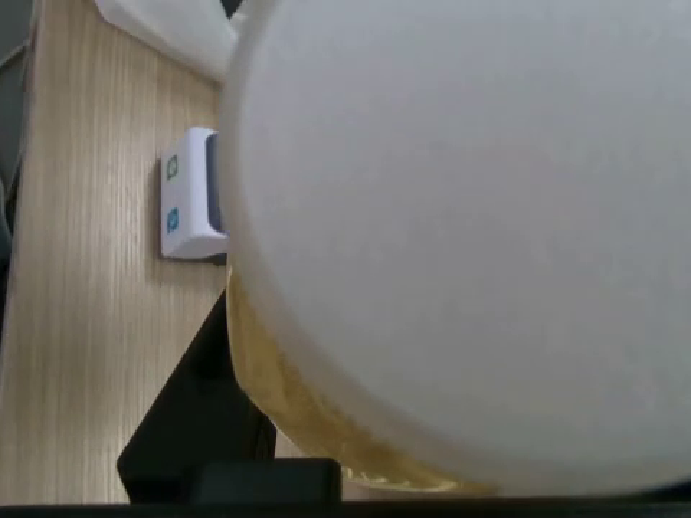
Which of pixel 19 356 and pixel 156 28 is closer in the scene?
pixel 19 356

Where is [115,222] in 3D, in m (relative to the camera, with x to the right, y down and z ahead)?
(-0.171, -0.028, 0.357)

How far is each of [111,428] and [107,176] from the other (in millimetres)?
183

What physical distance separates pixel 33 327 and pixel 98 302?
0.132ft

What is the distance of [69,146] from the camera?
352 mm

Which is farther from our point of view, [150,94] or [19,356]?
[150,94]

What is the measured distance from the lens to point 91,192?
352mm

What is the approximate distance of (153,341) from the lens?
348 mm

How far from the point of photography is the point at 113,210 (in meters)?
0.36

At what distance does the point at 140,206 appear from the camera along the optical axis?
0.37 metres

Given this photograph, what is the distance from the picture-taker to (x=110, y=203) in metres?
0.36

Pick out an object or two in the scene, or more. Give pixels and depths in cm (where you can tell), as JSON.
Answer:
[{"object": "scanner", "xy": [192, 196], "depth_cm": 34.2}, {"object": "white cap", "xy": [527, 232]}]

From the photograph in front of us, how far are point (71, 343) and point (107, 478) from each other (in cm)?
8.9

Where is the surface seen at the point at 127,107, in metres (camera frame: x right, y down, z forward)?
(-0.178, -0.125, 0.391)

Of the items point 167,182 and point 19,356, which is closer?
point 19,356

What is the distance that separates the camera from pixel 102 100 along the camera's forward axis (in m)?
0.38

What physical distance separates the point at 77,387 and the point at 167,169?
168 millimetres

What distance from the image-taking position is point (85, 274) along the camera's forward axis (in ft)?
1.09
